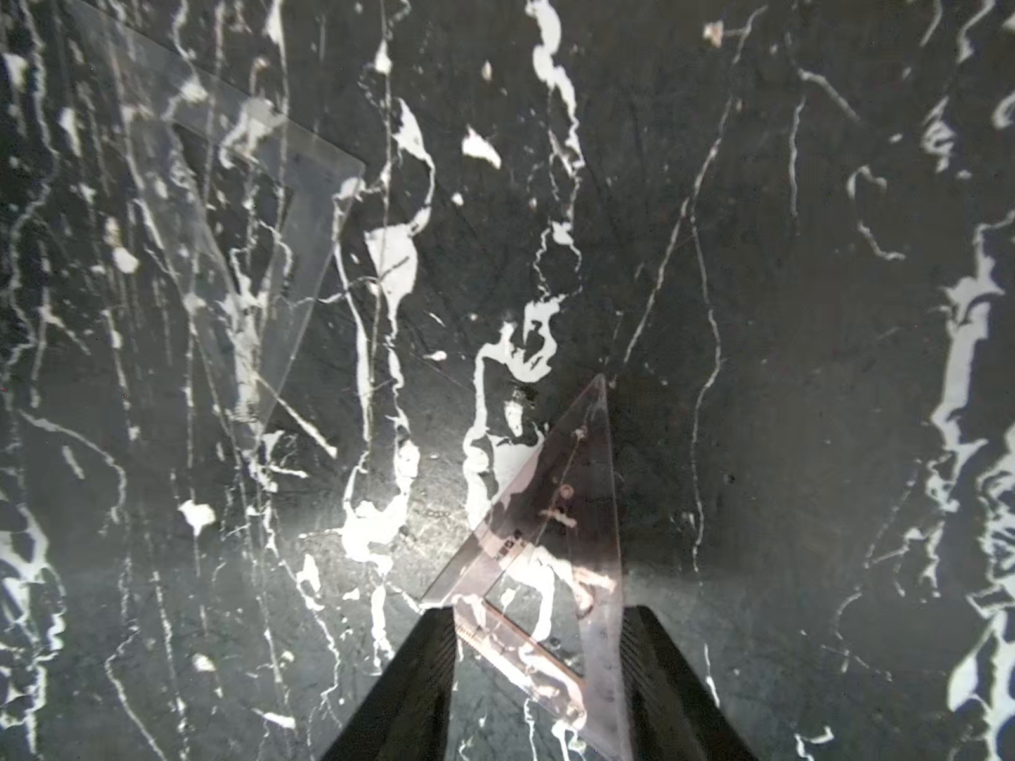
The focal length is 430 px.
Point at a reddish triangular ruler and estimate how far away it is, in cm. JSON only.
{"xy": [559, 498], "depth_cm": 12.4}
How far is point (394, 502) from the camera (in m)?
0.13
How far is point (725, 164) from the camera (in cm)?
10.5
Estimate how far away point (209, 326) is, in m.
0.12
